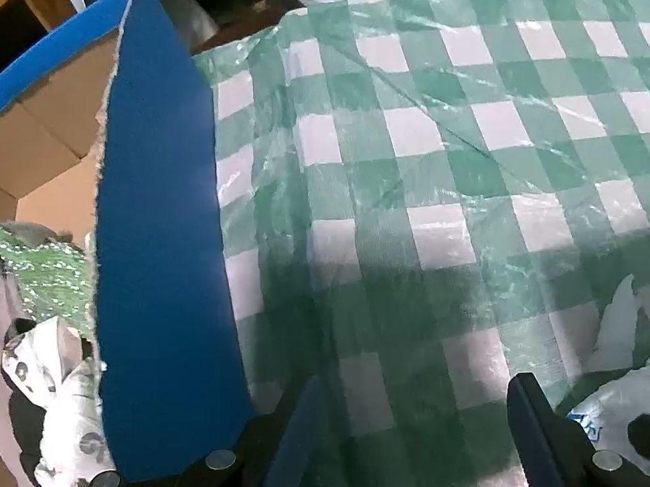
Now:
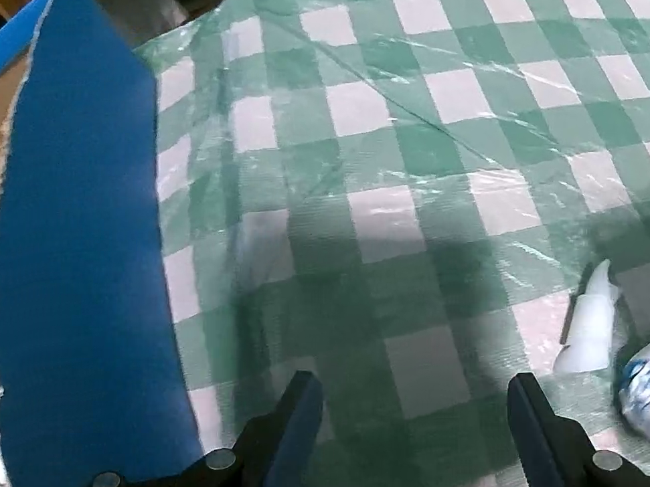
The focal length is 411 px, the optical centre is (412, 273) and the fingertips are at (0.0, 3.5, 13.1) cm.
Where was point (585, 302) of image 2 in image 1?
[612, 311]
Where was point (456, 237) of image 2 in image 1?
[501, 251]
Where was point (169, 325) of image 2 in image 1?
[231, 322]
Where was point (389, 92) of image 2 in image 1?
[440, 119]
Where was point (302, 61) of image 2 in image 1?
[360, 85]
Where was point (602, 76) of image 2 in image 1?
[625, 111]
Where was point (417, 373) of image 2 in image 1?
[468, 371]
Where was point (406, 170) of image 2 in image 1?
[458, 190]
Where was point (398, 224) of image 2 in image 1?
[452, 238]
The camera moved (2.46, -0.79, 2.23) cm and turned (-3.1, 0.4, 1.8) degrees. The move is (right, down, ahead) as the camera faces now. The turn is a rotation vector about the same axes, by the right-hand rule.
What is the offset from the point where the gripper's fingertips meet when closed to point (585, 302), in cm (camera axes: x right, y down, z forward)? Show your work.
In image 1: (612, 311)
Lens distortion: too large to triangulate
Depth by eye ≈ 17.6 cm
Right of the camera ≈ 7.9 cm
Down from the camera ≈ 1.3 cm
Offset = (right, down, depth) - fingertips = (7.9, 1.3, 17.6) - (0.0, 3.5, 13.1) = (7.9, -2.2, 4.5) cm
Is that point where the fingertips would close? no
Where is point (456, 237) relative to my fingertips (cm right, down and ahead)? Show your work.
In image 1: (501, 251)
Lens distortion: small
Without the rotation = (501, 251) rotated by (3.1, -0.4, -1.8) degrees = (497, 226)
Shift in x = 497 - 456 = 41 px
Pixels from centre = 497 - 412 = 85 px
Depth = (focal length · move right - pixels from centre · move ahead) / shift = (411 · 2.46 - 85 · 2.23) / 41 = (1011.06 - 189.55) / 41 = 821.51 / 41 = 20.0 cm
Right of the camera = (x - centre x) · depth / focal length = (456 - 412) · 20.0 / 411 = 2.1 cm
Down from the camera = (y - centre y) · depth / focal length = (237 - 273) · 20.0 / 411 = -1.8 cm
Offset = (right, down, depth) - fingertips = (2.1, -1.8, 20.0) - (0.0, 3.5, 13.1) = (2.1, -5.3, 6.9) cm
Is that point where the fingertips would close? no
